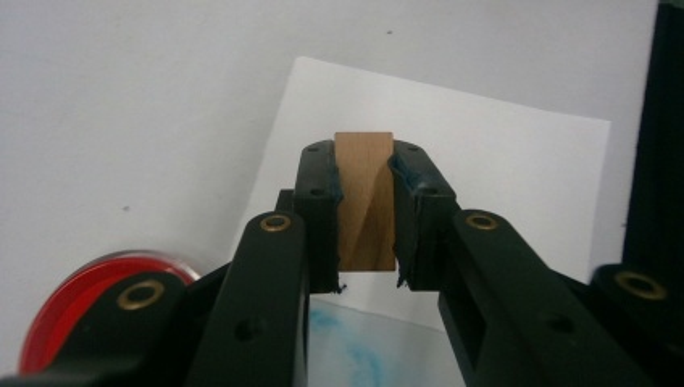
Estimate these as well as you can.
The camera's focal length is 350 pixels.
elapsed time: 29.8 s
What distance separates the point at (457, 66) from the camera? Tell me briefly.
Depth: 0.163 m.
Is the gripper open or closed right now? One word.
Closed
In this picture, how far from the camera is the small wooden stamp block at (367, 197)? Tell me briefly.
Its depth is about 0.098 m.
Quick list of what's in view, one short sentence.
I can see a black gripper, a wooden block, white paper, a round red object, something with light blue smudges and a dark area at the right edge.
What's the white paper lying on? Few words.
A pale, flat surface
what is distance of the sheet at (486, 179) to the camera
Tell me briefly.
Close to 0.151 m.
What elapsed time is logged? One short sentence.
The logged elapsed time is 29.8 s.
